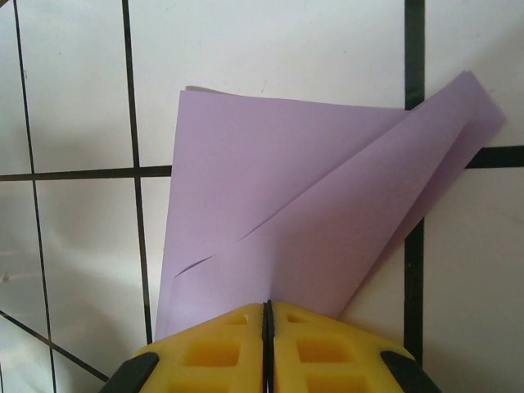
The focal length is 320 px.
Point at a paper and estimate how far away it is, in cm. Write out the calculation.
Pixel: (295, 194)
Edges: (321, 104), (335, 315)
Size in the image = sqrt((335 - 321)^2 + (315 - 104)^2) = 211 px
Real size: about 5.4 cm
Depth = focal length * real size / size in the image = 320 * 5.4 / 211 = 8.2 cm
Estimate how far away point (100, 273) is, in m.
0.151
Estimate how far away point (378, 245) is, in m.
0.076
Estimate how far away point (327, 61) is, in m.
0.079
